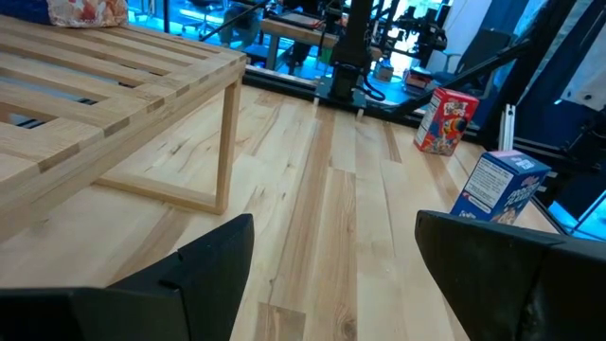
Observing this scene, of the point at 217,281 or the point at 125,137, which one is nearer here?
the point at 217,281

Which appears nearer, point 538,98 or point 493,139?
point 493,139

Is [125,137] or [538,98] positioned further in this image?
[538,98]

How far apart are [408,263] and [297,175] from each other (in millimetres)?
192

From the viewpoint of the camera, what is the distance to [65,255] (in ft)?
0.84

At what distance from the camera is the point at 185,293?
61 mm

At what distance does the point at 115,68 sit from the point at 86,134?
8.0cm

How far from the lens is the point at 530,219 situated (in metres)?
0.49

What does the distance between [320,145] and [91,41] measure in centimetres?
39.7

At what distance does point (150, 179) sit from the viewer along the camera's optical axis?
36.0cm

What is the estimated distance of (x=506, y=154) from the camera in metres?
0.33

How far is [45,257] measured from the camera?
0.25m

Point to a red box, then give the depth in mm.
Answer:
(445,120), 609 mm

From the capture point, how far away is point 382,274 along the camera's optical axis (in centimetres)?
31.8

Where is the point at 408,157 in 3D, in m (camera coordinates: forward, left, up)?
(0.603, -0.202, 0.030)

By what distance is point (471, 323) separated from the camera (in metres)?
0.08

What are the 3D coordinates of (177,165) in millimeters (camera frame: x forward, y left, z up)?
(401, 168, 10)

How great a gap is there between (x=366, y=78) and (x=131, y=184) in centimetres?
61.2
